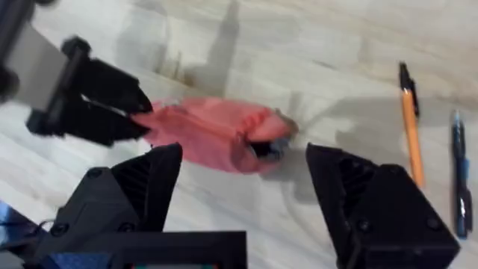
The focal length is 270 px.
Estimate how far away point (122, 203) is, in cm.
11.8
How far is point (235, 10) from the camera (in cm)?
39.0
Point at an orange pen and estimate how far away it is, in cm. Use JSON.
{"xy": [408, 103], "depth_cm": 31.9}
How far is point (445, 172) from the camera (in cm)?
31.8
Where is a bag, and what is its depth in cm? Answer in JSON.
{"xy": [233, 134], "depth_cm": 31.0}
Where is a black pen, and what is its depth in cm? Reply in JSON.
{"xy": [464, 208], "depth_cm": 30.7}
